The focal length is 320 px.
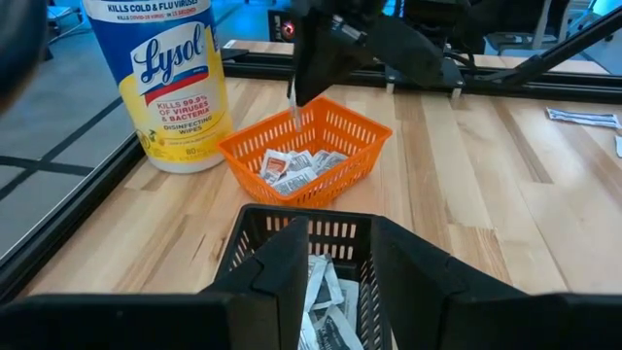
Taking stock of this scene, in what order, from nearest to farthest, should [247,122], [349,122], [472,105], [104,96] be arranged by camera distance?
[349,122] → [247,122] → [472,105] → [104,96]

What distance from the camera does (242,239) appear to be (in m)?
0.25

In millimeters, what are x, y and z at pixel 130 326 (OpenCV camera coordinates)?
(-21, 17, 36)

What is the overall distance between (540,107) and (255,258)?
0.59m

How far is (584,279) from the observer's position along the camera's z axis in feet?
0.89

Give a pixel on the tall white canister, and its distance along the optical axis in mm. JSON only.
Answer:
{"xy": [167, 78], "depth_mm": 298}

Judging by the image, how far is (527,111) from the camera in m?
0.49

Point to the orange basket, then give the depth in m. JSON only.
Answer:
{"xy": [362, 131], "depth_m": 0.366}

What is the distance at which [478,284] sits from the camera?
0.202 feet

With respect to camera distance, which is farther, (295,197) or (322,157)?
(322,157)

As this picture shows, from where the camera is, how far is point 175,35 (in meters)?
0.28

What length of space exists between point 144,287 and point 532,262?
1.130 feet

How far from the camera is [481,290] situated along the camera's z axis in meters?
0.06

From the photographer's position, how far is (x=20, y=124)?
2.07 meters

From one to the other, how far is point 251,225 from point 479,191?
0.26 meters

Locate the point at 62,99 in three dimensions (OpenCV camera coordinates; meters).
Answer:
(-1.886, -0.590, 2.345)

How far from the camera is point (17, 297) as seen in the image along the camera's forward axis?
0.26 metres

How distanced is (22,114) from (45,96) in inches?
10.05

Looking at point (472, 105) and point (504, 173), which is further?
point (472, 105)
